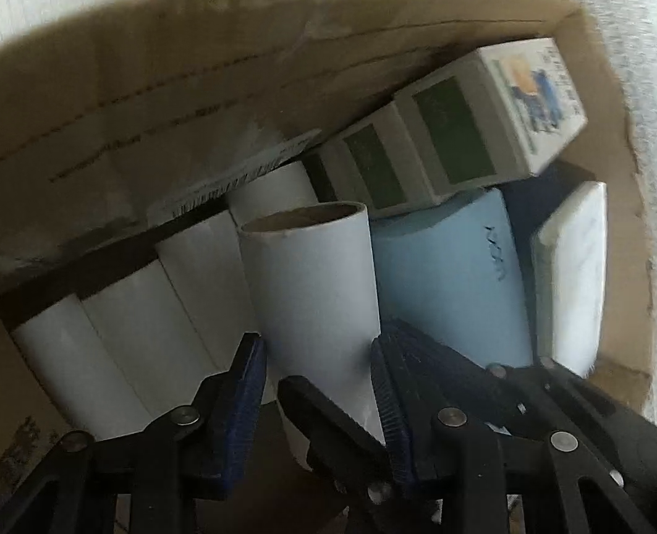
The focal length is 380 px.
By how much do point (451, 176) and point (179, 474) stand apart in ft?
0.426

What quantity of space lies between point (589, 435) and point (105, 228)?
17.8 centimetres

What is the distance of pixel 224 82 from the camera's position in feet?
0.202

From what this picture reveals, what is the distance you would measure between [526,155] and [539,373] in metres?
0.083

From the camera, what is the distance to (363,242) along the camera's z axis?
0.114 metres

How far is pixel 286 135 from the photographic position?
0.408 ft

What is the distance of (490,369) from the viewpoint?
126mm

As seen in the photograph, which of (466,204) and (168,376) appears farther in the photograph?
(168,376)

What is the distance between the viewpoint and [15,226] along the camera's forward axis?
6.0 cm

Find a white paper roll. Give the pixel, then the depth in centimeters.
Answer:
(313,281), 10.7 centimeters

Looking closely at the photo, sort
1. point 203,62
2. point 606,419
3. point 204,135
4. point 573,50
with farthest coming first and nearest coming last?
point 573,50 → point 606,419 → point 204,135 → point 203,62

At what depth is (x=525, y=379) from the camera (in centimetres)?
12.3

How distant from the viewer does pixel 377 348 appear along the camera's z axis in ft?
0.376

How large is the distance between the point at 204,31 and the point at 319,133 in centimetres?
11.0

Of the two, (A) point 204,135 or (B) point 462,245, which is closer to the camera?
(A) point 204,135

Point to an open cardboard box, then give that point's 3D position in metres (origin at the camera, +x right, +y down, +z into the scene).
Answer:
(85, 133), at (-0.039, -0.021, 0.049)

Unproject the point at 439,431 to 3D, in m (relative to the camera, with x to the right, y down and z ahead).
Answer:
(0.024, 0.036, 0.075)

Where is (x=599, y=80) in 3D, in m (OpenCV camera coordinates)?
(0.136, -0.090, 0.136)

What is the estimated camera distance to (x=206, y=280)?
0.174 m
